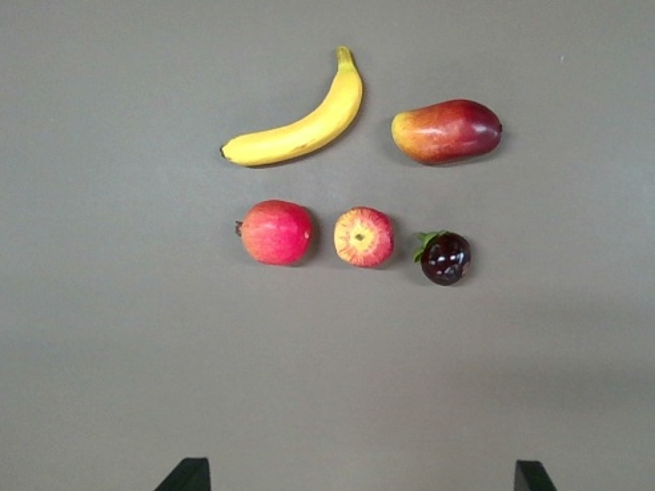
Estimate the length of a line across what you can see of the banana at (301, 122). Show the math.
Real span ≈ 16.9 cm
Opposite edges: (249, 167), (360, 73)
Apparent span = √((360 - 249)² + (167 - 73)²) = 145 px
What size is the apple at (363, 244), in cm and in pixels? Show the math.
Real span ≈ 6.6 cm
Opposite edges: (363, 206), (363, 266)
Apparent span = 266 - 206 = 60 px
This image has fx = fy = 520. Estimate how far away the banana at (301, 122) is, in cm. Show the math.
Distance from the camera = focal length · real span / apparent span = 520 · 16.9 / 145 = 60.6 cm
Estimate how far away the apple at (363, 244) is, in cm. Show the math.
Distance from the camera = focal length · real span / apparent span = 520 · 6.6 / 60 = 57.2 cm
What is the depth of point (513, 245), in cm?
62.5
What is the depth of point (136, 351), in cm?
66.9
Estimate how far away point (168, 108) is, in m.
0.629
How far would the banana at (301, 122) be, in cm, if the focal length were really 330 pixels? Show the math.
Distance from the camera = focal length · real span / apparent span = 330 · 16.9 / 145 = 38.5 cm
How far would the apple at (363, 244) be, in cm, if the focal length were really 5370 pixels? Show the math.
Distance from the camera = focal length · real span / apparent span = 5370 · 6.6 / 60 = 590.7 cm
